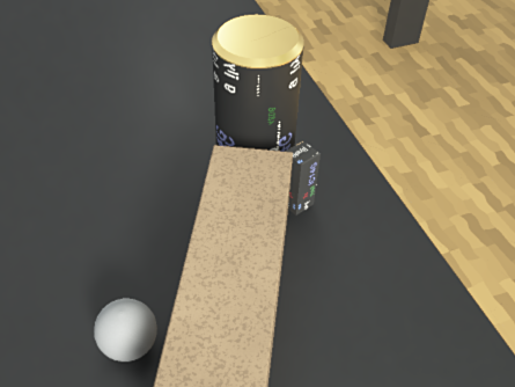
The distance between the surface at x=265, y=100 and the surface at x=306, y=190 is 3.1 inches.
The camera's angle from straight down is 44 degrees.
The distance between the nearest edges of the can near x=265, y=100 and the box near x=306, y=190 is 0.7 inches.
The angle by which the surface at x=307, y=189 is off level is 90 degrees.
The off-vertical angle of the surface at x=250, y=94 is 0 degrees.
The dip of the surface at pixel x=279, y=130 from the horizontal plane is 90 degrees.
